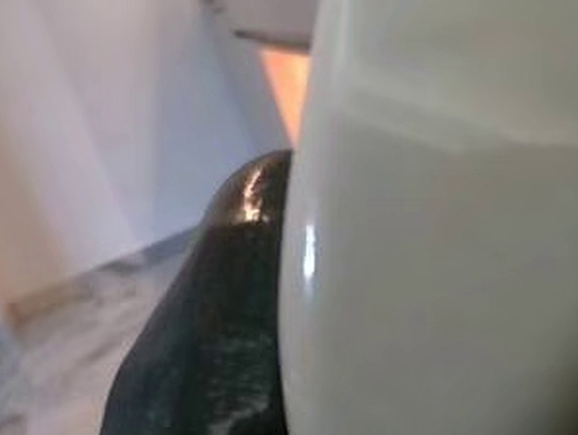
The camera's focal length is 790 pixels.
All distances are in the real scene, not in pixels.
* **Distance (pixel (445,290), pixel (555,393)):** 0.5 inches
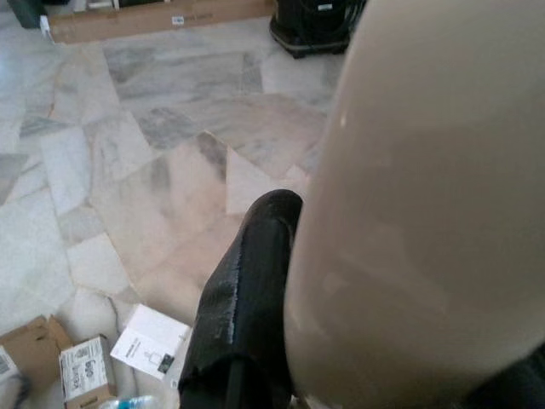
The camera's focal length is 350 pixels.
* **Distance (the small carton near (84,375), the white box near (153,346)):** 5.1 inches
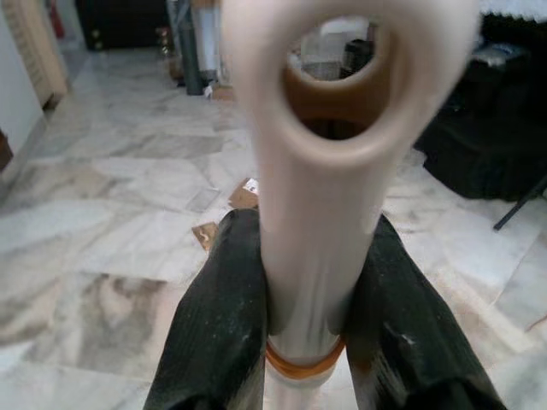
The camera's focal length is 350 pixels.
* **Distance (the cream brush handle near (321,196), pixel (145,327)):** 40.0 inches
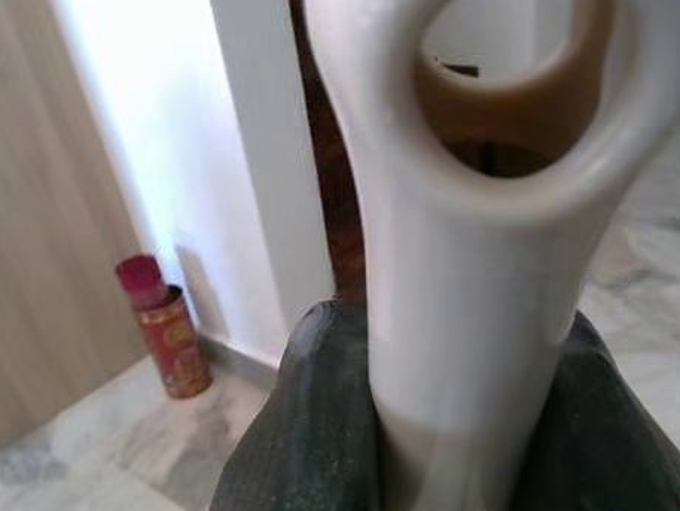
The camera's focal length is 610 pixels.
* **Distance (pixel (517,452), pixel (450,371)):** 0.7 inches
